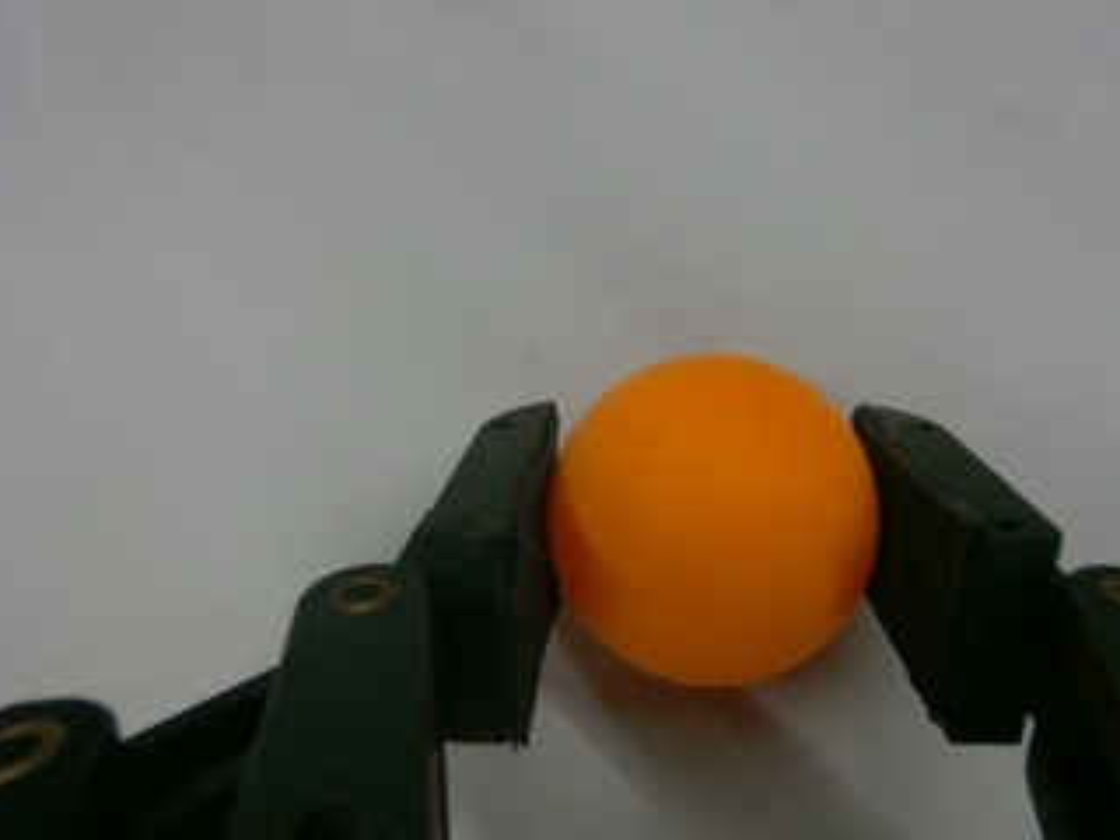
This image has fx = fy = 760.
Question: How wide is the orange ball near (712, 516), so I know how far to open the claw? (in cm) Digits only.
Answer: 3.3

